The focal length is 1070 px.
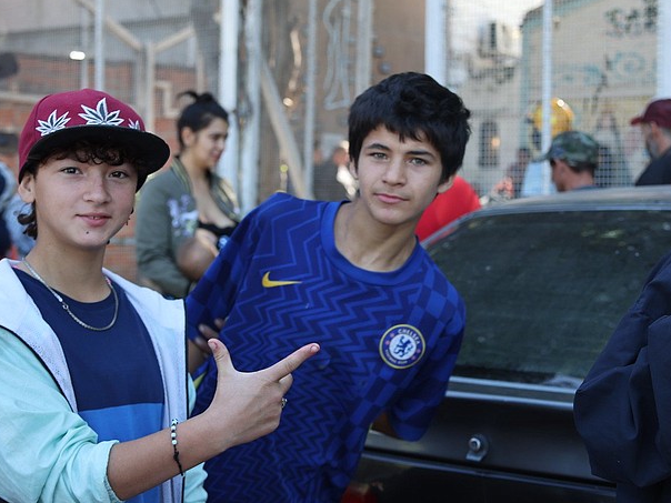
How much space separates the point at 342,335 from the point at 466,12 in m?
5.48

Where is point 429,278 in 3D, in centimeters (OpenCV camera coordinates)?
(22, 6, 254)

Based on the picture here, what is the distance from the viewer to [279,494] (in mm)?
2452

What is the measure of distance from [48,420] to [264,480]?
0.85m

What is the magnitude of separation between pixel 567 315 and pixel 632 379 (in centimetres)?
140

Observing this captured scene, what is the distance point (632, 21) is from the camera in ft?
22.8

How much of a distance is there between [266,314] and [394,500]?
27.6 inches

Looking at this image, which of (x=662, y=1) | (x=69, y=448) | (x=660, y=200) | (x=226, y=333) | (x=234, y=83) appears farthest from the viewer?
(x=234, y=83)

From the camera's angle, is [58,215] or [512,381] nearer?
[58,215]

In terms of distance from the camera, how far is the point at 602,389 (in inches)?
67.5

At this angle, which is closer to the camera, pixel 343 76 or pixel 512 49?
pixel 512 49

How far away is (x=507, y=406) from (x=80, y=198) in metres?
1.28

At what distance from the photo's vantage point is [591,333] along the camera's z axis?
2.95m

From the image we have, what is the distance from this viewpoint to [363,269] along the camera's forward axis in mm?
2488

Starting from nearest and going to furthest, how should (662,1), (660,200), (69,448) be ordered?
(69,448) → (660,200) → (662,1)

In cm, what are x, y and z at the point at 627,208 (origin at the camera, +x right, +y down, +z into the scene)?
(91, -14, 334)

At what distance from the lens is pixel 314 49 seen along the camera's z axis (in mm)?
9839

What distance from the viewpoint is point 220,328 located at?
8.79 feet

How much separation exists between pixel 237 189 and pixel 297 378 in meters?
6.94

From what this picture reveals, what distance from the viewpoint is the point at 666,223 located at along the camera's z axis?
3.19m

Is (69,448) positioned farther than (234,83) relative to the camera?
No

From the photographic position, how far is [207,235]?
12.8 ft

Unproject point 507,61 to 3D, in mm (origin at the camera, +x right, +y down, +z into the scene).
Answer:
(1189, -1317, 7405)
